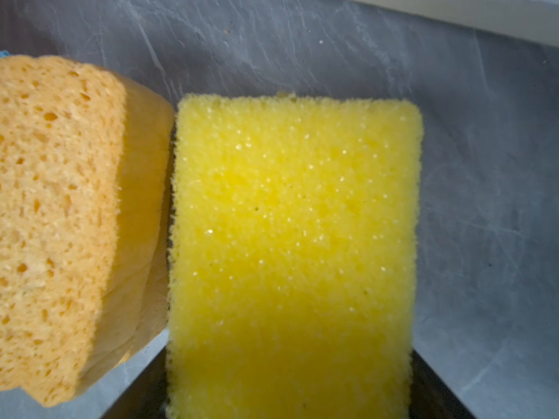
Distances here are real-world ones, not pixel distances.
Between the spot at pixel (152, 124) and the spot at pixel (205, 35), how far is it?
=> 77 mm
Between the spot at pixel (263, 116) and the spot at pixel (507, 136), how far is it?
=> 138 mm
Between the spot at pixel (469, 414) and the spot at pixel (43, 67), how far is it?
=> 157 mm
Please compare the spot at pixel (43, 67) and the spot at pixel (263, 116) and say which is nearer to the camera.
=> the spot at pixel (263, 116)
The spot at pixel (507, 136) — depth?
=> 139 mm
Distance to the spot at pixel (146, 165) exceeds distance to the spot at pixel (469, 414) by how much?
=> 42 mm
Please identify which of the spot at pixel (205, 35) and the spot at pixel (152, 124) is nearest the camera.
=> the spot at pixel (152, 124)
